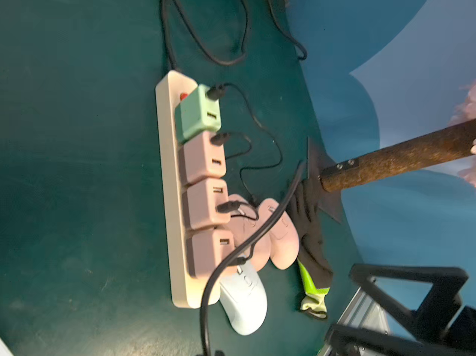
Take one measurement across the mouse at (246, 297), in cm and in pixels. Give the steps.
Real size ≈ 5.3 cm
Edges: (224, 308), (264, 290)
Size in pixels = sqrt((264 - 224)^2 + (308 - 290)^2) = 44 px
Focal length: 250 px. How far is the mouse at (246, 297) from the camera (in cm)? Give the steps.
Depth = focal length * real size / size in pixels = 250 * 5.3 / 44 = 30.1 cm
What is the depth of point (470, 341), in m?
0.192
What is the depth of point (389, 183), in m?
0.553
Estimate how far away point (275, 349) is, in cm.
35.9
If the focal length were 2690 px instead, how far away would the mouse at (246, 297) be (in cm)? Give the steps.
Depth = focal length * real size / size in pixels = 2690 * 5.3 / 44 = 324.0 cm
